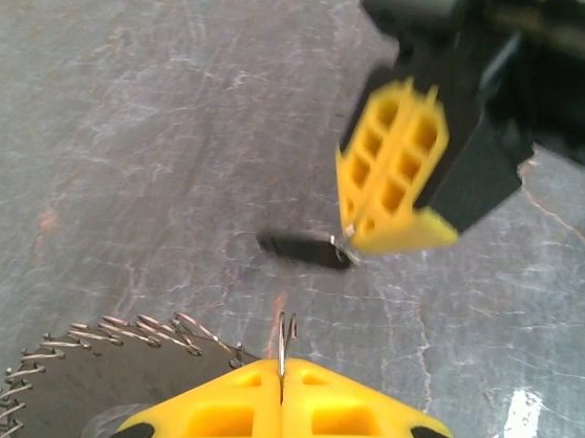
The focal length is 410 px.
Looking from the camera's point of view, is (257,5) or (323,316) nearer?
(323,316)

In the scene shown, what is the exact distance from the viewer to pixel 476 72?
128 mm

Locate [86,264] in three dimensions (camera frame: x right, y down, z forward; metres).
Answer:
(-0.130, 0.029, 0.253)

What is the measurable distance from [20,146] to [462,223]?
0.33 metres

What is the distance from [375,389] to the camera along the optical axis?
215mm

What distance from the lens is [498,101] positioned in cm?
13.6

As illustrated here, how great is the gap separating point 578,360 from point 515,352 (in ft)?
0.11

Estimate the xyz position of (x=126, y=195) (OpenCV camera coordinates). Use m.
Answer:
(-0.119, -0.017, 0.290)

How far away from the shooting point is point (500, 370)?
224 millimetres

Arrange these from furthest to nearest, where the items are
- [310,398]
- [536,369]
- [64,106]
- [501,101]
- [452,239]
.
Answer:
[64,106] → [536,369] → [452,239] → [501,101] → [310,398]

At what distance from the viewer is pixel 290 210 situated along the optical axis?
0.945 feet

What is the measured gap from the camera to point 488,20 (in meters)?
0.14

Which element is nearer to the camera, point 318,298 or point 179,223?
point 318,298

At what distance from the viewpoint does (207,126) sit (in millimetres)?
340

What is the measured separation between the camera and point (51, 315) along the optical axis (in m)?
0.23

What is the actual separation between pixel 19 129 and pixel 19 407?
0.29 m

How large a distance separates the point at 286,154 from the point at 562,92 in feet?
0.69

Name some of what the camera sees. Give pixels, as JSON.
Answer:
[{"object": "keyring", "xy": [103, 336]}, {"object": "black key", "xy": [302, 249]}]
